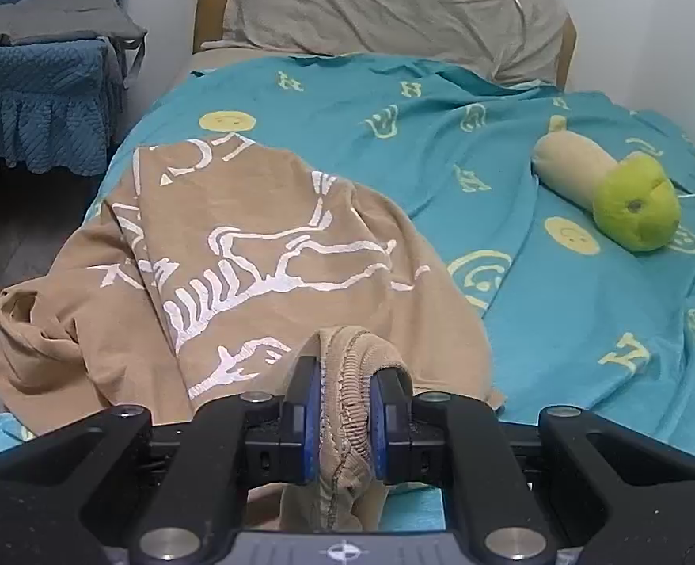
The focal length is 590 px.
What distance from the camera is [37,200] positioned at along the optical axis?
1229 mm

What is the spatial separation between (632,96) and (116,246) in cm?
143.3

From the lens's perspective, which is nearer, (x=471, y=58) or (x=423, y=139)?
(x=423, y=139)

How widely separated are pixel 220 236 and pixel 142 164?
0.095 m

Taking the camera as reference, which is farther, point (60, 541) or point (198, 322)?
point (198, 322)

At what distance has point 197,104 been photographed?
721 mm

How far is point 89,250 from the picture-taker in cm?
37.1

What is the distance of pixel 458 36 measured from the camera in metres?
1.047

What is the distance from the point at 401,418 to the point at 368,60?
955 mm

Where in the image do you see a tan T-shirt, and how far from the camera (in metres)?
(260, 263), 0.331 metres

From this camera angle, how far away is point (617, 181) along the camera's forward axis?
591 mm

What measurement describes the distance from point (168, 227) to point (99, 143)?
2.438 ft

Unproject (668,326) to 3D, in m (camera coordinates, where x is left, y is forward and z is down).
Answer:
(-0.276, 0.457, 0.043)

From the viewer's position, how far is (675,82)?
120.9 centimetres

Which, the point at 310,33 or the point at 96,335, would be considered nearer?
the point at 96,335

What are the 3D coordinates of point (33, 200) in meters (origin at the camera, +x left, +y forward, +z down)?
(0.726, 1.226, -0.176)

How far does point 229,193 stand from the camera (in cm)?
37.8

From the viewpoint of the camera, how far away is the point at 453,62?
3.511ft

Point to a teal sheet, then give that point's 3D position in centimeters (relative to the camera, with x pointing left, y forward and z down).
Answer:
[576,311], at (-18.5, 45.6, 2.6)
